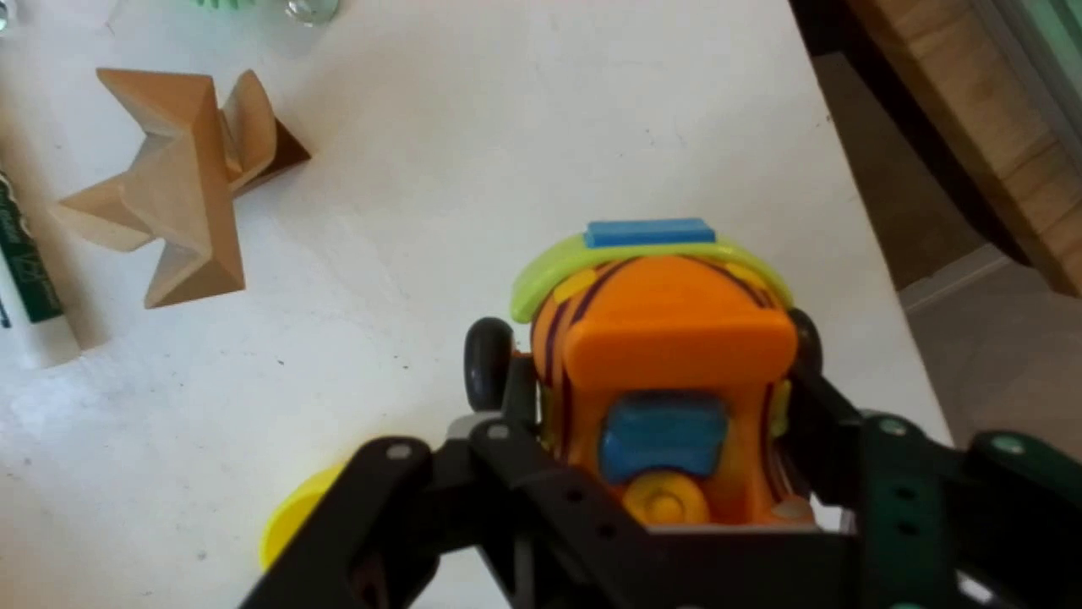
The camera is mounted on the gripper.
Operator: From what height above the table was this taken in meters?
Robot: ~0.239 m
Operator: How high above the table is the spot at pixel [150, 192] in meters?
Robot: ~0.064 m
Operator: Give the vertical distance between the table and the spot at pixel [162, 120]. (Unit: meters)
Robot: ~0.061 m
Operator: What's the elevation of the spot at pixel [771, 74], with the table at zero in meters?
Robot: ~0.000 m
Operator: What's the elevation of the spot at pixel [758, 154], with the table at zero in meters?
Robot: ~0.000 m
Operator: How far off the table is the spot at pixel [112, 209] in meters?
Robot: ~0.040 m
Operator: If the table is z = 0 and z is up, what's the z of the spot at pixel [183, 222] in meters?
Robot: ~0.063 m
